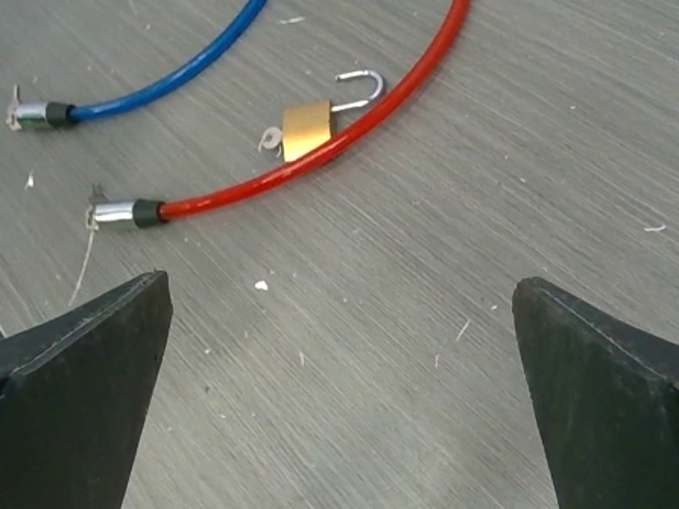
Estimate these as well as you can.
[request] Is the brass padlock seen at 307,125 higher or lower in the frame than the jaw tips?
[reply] higher
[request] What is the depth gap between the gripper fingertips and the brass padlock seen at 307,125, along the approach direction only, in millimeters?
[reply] approx. 271 millimeters
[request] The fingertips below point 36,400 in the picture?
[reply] no
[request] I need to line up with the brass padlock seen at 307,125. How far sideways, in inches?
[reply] left: 1.2 inches
